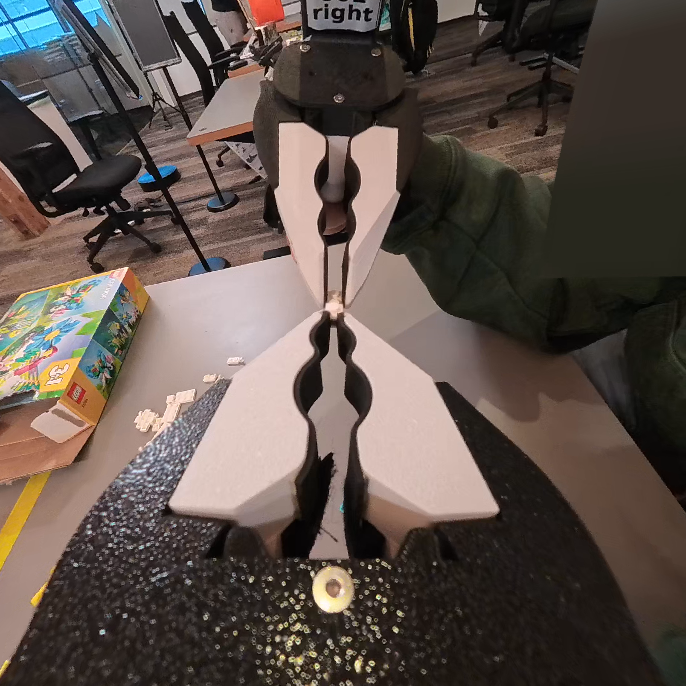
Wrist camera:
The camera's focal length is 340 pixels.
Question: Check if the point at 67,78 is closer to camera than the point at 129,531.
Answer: No

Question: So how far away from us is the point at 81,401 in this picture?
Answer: I'd estimate 39.0 centimeters.

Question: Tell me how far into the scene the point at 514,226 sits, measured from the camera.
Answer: Close to 29.3 centimeters.

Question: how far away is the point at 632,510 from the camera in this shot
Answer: Its depth is about 26.3 centimeters.

